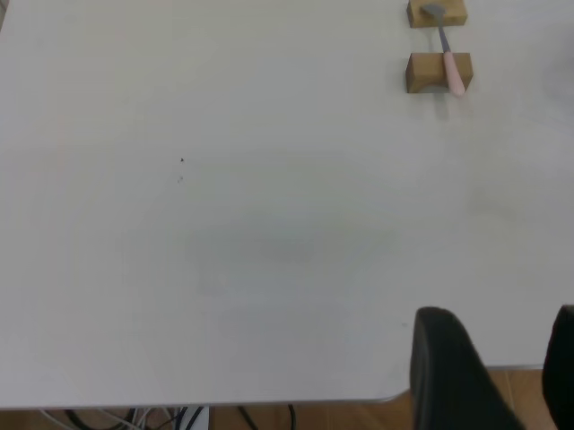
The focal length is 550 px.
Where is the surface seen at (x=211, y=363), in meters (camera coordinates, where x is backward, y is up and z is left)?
(-0.457, -0.118, 0.068)

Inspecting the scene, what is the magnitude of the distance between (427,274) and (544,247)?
11.1cm

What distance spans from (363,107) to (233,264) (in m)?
0.215

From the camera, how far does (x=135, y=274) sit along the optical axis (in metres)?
0.491

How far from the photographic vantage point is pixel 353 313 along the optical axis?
475 millimetres

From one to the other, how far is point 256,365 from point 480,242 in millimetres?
230

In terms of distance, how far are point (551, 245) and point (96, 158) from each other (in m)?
0.437

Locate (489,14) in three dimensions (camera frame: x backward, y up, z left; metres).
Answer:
(-0.623, 0.233, -0.220)

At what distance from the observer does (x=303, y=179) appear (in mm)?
532

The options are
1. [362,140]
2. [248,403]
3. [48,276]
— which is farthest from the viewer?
[362,140]

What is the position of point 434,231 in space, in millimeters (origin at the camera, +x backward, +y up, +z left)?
(-508, -9, -131)

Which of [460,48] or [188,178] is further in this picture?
[460,48]

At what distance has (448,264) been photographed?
1.620ft

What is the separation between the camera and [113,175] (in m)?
0.535

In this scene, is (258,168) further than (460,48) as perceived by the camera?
No

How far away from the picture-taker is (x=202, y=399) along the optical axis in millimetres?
445

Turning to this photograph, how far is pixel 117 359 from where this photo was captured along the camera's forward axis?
1.506ft

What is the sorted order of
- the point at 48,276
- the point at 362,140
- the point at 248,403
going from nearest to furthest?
the point at 248,403 → the point at 48,276 → the point at 362,140

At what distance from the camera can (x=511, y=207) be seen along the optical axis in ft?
1.700

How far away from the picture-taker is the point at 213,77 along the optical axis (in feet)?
1.925

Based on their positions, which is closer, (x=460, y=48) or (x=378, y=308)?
(x=378, y=308)

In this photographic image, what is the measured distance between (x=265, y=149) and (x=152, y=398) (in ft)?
0.830

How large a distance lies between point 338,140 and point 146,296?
239mm
